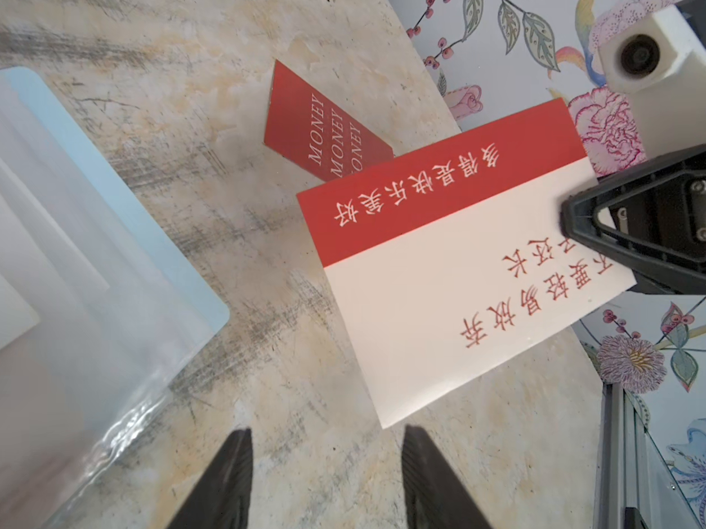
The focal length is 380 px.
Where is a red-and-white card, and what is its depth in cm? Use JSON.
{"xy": [427, 288], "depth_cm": 15.0}
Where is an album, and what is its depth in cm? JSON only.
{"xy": [128, 211], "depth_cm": 17.9}
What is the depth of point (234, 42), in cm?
28.6
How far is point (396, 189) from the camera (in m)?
0.15
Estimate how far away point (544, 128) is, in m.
0.17
